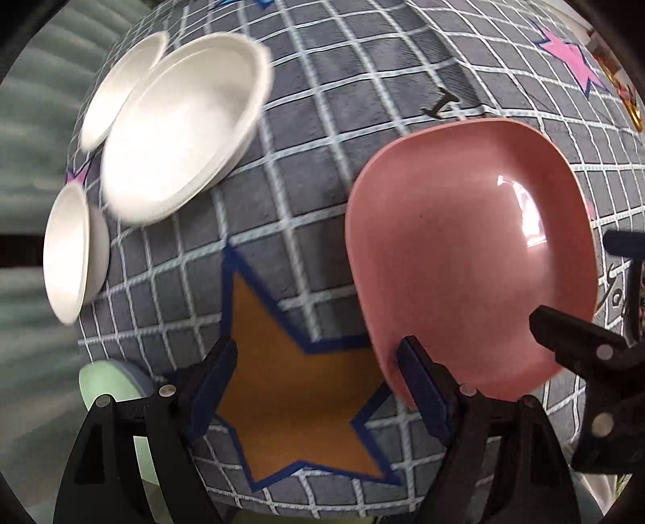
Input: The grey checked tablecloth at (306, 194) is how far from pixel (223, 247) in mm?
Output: 61
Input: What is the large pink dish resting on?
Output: The grey tablecloth with white grid lines
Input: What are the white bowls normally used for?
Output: Holding or serving food
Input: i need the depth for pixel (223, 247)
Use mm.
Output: 147
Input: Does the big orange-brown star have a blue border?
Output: Yes, it does
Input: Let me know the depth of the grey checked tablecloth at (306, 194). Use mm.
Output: 135
